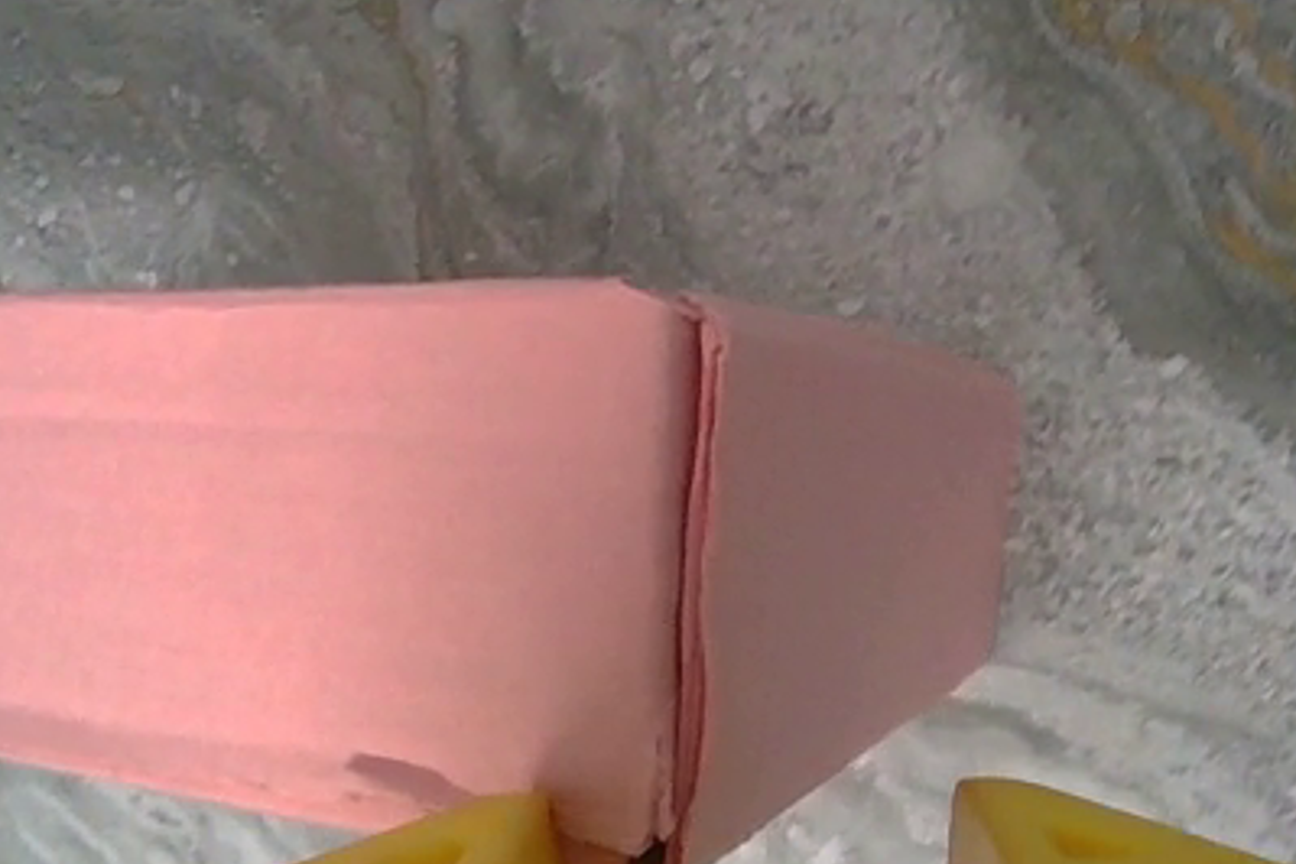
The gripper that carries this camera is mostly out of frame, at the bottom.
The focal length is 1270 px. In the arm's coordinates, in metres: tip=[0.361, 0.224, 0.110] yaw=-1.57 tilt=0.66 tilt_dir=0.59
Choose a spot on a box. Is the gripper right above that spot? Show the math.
Box: pixel (190, 534)
Spot straight below the gripper: (759, 848)
Gap right in the image ≈ -0.046 m
Gap up in the image ≈ 0.024 m
Image right, in the arm's axes = (cos(yaw), sin(yaw)) = (cos(-1.57), sin(-1.57)) = (0.001, -1.000)
Image up, in the arm's axes = (-sin(yaw), cos(yaw)) = (1.000, 0.001)
Move = gap right × image right + gap up × image up = -0.046 × (0.001, -1.000) + 0.024 × (1.000, 0.001) = (0.024, 0.046) m
Goal = tip + move = (0.361, 0.224) + (0.024, 0.046) = (0.385, 0.270) m
Distance to move = √(0.024² + 0.046²) = 0.052 m
Lined up (within 0.02 m)? 0.052 ≥ 0.02, so no
